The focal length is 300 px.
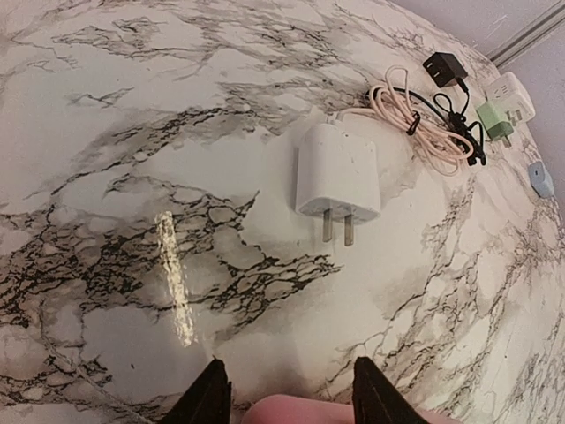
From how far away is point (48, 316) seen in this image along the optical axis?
9.0 cm

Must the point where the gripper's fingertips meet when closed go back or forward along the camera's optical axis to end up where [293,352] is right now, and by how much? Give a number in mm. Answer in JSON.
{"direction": "forward", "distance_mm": 38}

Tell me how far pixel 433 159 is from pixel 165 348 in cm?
23.2

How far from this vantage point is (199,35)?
16.5cm

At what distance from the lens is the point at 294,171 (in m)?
0.162

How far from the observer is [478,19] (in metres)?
0.382

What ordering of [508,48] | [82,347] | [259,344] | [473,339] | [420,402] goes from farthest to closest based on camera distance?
[508,48] > [473,339] > [420,402] > [259,344] > [82,347]

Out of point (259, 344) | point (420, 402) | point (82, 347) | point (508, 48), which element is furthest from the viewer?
point (508, 48)

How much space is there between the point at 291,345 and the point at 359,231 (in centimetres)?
7.5

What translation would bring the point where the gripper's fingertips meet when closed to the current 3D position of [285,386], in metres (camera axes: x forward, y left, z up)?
(0.031, 0.002, -0.025)

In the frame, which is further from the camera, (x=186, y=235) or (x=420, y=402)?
(x=420, y=402)

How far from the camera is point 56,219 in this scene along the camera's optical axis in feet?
0.338

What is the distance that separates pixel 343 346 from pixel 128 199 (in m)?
0.127

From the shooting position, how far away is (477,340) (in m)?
0.190

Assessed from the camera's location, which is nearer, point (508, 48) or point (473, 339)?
point (473, 339)

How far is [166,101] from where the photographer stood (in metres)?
0.142

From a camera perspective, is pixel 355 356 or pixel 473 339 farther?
pixel 473 339

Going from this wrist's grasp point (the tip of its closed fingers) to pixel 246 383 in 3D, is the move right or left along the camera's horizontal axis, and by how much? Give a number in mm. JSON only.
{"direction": "left", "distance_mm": 19}

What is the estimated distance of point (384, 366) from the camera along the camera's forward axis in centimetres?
14.9

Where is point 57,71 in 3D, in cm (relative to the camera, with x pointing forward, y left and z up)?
(11.8, 12.8, 8.1)

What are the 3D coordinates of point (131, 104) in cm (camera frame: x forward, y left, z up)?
(13.3, 8.1, 5.9)

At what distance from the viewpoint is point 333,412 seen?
0.110 metres

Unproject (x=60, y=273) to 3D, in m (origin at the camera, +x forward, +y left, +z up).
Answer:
(0.098, 0.095, -0.023)

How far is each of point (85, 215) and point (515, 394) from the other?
1.207ft

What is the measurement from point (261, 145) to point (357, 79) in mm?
116

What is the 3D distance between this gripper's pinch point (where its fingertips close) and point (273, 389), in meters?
0.038

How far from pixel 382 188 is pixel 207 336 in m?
0.138
